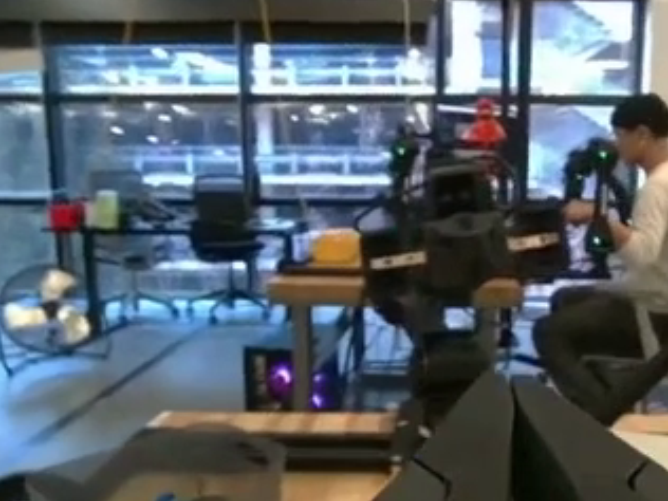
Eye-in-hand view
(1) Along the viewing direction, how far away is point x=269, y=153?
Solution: 5.14 metres
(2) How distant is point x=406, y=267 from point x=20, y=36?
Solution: 5.45 metres
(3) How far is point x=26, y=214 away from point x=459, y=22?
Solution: 3.44 metres
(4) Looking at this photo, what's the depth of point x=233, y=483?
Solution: 0.73 metres
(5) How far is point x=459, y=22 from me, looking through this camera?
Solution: 4.81 metres
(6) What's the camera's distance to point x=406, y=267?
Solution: 0.62 metres
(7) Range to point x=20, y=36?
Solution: 5.34 metres
